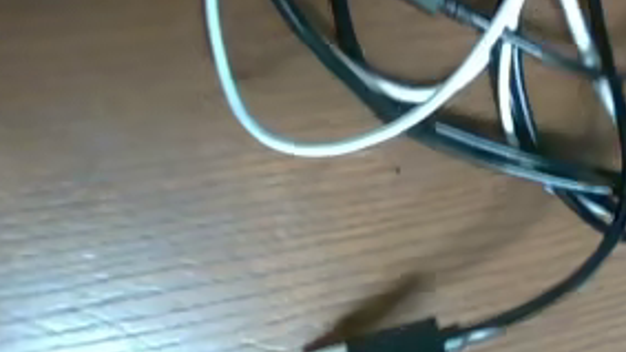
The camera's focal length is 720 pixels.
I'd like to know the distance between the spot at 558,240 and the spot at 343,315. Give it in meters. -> About 0.080 m apart.
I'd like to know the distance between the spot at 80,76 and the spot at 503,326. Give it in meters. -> About 0.147 m apart.
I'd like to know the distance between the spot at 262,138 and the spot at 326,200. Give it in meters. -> About 0.026 m apart.
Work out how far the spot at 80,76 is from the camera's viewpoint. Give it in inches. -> I'd say 7.4 in.
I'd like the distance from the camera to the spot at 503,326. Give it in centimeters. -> The spot at 503,326 sits about 23.0 cm away.
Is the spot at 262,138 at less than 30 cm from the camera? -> Yes.
